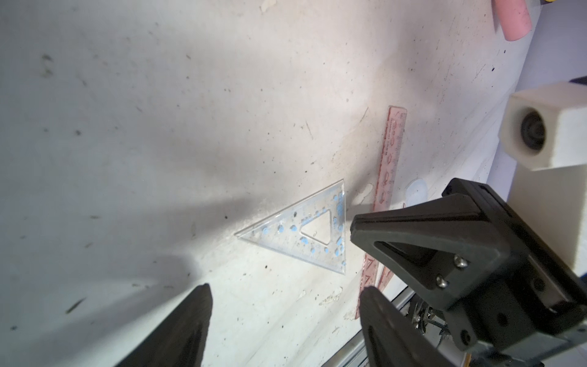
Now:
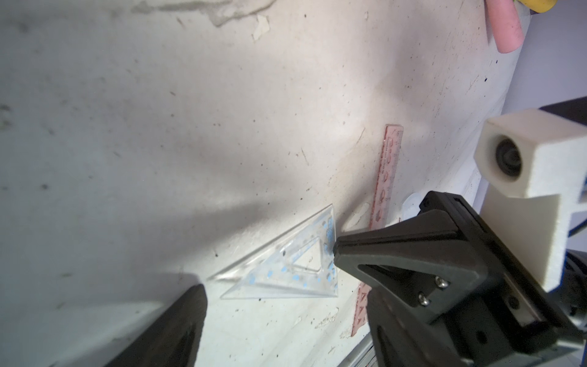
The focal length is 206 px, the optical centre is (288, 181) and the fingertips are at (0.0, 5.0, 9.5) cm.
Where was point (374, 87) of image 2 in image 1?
[377, 67]
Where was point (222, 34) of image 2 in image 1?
[233, 4]
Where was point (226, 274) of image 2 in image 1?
[236, 236]
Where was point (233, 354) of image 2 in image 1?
[240, 317]
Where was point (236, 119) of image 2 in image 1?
[245, 87]
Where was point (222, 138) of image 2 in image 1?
[232, 103]
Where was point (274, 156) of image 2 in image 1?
[280, 126]
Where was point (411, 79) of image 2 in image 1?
[415, 63]
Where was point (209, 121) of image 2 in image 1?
[221, 86]
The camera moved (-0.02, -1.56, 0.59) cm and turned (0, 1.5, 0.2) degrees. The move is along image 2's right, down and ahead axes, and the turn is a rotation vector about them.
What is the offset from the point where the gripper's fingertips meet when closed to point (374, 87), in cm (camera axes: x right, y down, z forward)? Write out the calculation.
Same point in image 1: (377, 67)
Lens distortion: small
With the camera's turn undone = (377, 67) rotated by (0, -1.5, -0.2) degrees = (370, 68)
Parallax in y = 68 - 87 = -19 px
Pixels from centre = 68 - 181 = -113 px
Depth = (focal length * move down - pixels from centre * move ahead) / parallax = (206 * (-1.56) - (-113) * 0.59) / (-19) = (-321.36 - (-66.67)) / (-19) = -254.69 / (-19) = 13.4 cm
Right of the camera ~ 5.6 cm
Down from the camera ~ -5.7 cm
Offset = (right, down, depth) - fingertips = (5.6, -5.7, 13.4) - (0.0, 5.0, 9.5) = (5.6, -10.7, 3.9) cm
Between the fingers? no
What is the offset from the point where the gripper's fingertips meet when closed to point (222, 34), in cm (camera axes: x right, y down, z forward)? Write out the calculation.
Same point in image 1: (233, 4)
Lens distortion: small, but non-square pixels can throw off triangulation
Depth ~ 7.7 cm
Right of the camera ~ -2.5 cm
Down from the camera ~ -5.1 cm
Offset = (right, down, depth) - fingertips = (-2.5, -5.1, 7.7) - (0.0, 5.0, 9.5) = (-2.5, -10.1, -1.8) cm
Between the fingers? no
